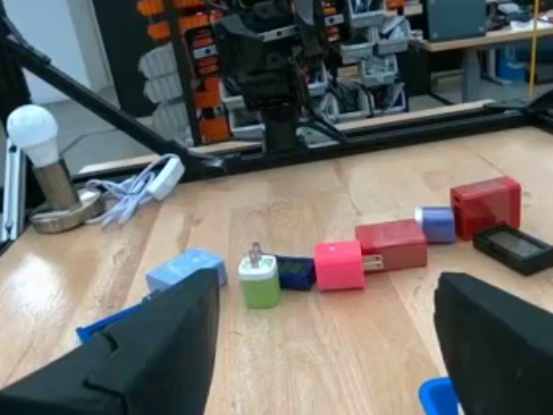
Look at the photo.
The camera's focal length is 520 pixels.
> Distance of the surface at (78, 281) from the lens? (in inches)
20.2 inches.
> The surface at (213, 127) is how far from the camera? (in inches)
113.9 inches.
> For this image, determine the depth of the surface at (466, 34). (in inches)
87.8 inches.
> Depth estimate for the surface at (22, 97), please. (in inches)
26.8 inches.
